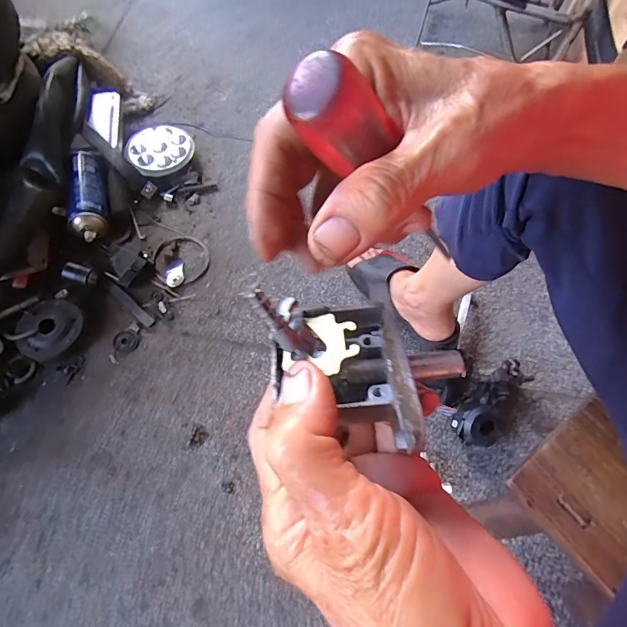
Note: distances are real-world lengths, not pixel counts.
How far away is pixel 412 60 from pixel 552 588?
67.5 cm

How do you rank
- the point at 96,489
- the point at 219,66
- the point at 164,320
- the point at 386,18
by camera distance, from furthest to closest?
the point at 386,18 > the point at 219,66 > the point at 164,320 > the point at 96,489

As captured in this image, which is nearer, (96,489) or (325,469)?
(325,469)

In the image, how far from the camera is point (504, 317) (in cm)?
71.9

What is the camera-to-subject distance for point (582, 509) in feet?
1.394

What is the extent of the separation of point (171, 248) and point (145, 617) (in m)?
0.566

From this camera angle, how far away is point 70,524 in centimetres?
58.1

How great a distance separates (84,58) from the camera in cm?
89.9

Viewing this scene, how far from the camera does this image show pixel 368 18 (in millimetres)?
1185

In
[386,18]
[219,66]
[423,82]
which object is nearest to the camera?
[423,82]

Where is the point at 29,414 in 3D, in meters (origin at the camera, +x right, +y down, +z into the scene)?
(-0.441, 0.157, 0.646)

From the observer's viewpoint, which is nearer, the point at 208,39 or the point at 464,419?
the point at 464,419

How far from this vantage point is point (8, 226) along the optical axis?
2.217 ft

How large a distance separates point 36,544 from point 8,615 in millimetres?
82

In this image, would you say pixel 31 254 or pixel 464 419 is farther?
pixel 31 254

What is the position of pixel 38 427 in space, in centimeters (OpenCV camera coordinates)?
(-42.0, 17.4, 63.6)

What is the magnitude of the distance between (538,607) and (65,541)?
0.642 m

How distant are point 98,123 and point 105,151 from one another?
14.0 centimetres

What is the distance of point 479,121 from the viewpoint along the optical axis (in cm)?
13.5

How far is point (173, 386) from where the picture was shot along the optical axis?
0.659 meters

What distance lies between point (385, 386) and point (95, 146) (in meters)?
0.866

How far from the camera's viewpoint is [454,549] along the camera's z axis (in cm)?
14.5

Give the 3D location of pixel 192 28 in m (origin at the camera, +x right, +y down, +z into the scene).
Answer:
(-0.318, -0.748, 1.093)
